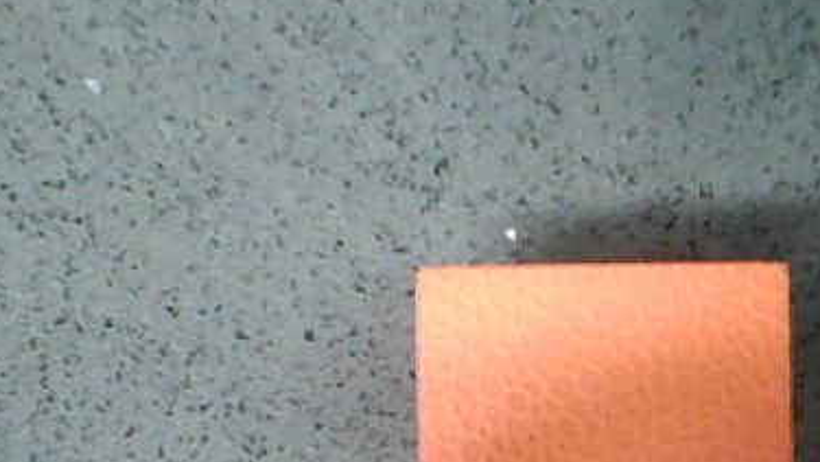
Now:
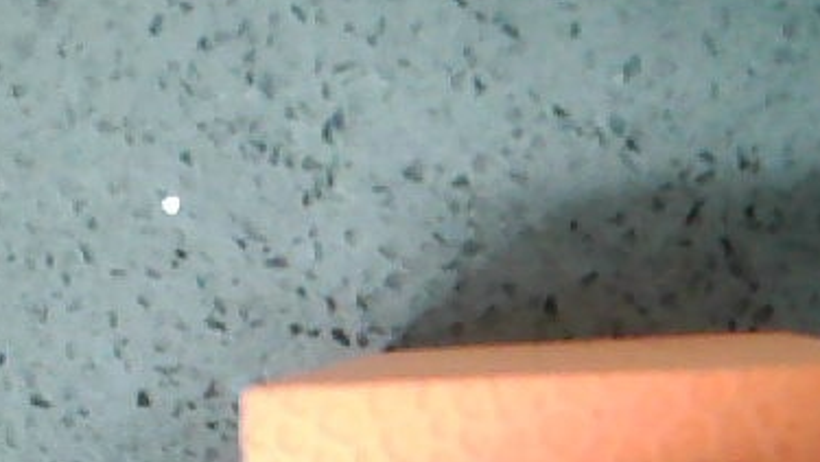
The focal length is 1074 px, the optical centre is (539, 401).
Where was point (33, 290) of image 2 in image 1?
[243, 264]
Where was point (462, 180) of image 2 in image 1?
[522, 200]
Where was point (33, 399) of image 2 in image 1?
[238, 334]
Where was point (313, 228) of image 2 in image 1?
[425, 229]
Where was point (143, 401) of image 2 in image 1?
[309, 337]
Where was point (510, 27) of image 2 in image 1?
[555, 107]
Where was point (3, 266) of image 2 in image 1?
[225, 248]
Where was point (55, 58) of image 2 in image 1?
[268, 120]
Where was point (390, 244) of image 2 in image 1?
[474, 239]
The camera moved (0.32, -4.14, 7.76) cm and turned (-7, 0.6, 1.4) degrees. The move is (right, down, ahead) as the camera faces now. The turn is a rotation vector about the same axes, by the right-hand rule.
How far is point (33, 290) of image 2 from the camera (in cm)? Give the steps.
Same point in image 1: (243, 264)
Lens distortion: small
With the camera's turn undone = (243, 264) rotated by (7, -0.6, -1.4) degrees = (219, 135)
Shift in x = 219 - 33 = 186 px
Pixels from centre = 219 - 539 = -320 px
Depth = (focal length * move right - pixels from centre * move ahead) / shift = (1074 * 0.32 - (-320) * 7.76) / 186 = (343.68 - (-2483.2)) / 186 = 2826.88 / 186 = 15.2 cm
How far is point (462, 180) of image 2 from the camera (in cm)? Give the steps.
Same point in image 1: (522, 200)
Lens distortion: small
With the camera's turn undone = (522, 200) rotated by (7, -0.6, -1.4) degrees = (503, 61)
Shift in y = 61 - 180 = -119 px
Pixels from centre = 61 - 401 = -340 px
Depth = (focal length * move down - pixels from centre * move ahead) / shift = (1074 * (-4.14) - (-340) * 7.76) / (-119) = (-4446.36 - (-2638.4)) / (-119) = -1807.96 / (-119) = 15.2 cm
